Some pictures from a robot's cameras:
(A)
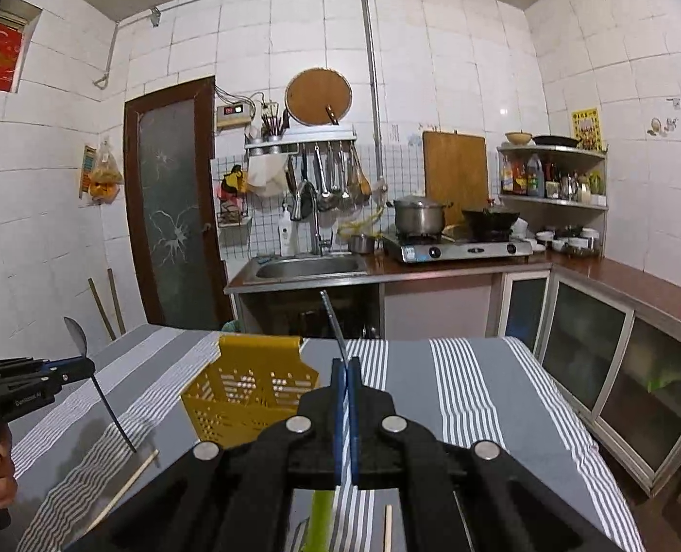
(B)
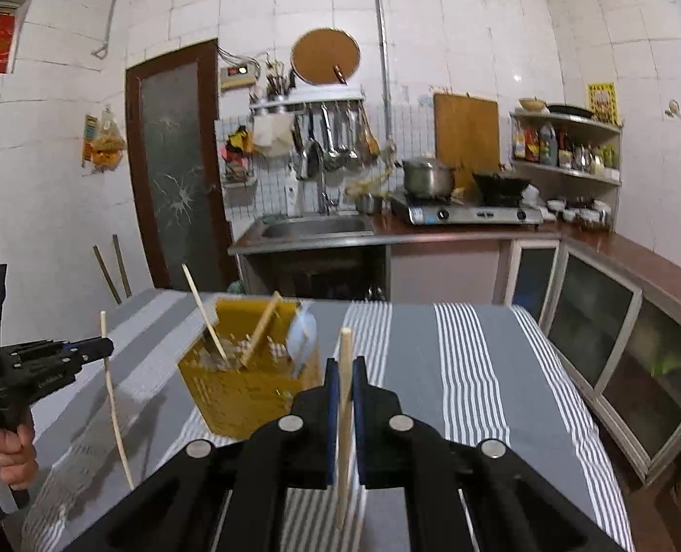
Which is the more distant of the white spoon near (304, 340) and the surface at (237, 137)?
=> the surface at (237, 137)
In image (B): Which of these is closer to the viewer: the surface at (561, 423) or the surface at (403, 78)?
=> the surface at (561, 423)
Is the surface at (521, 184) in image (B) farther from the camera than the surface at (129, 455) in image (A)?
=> yes
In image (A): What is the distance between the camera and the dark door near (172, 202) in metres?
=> 1.57 metres
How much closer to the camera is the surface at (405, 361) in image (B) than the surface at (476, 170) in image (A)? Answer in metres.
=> 1.17 metres
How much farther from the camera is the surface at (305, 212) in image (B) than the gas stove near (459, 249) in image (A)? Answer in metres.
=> 0.37 metres
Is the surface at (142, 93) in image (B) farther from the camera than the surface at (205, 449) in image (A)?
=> yes
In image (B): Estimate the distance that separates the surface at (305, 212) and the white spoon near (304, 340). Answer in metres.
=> 1.37 metres
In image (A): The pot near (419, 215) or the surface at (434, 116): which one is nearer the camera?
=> the pot near (419, 215)
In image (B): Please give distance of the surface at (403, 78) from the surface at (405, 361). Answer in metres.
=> 1.57 metres
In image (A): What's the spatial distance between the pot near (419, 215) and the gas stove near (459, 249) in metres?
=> 0.24 metres
